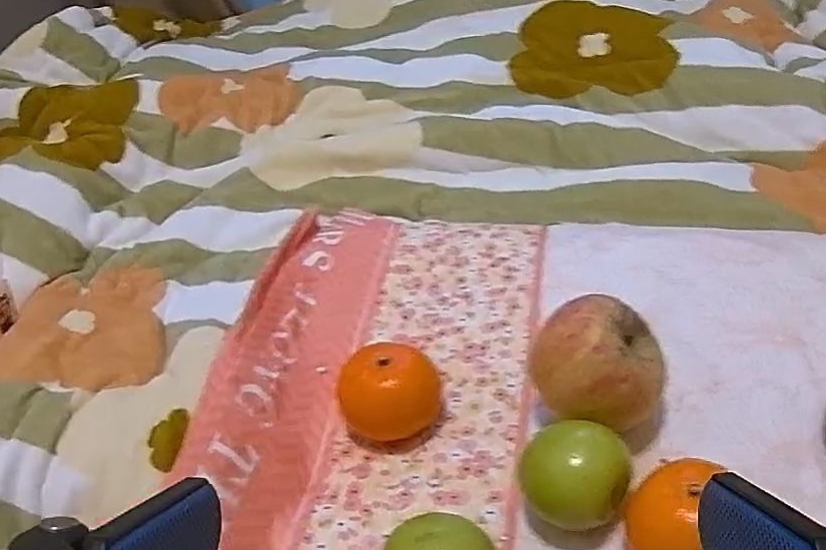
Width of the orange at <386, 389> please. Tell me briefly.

Maybe 2.2 inches.

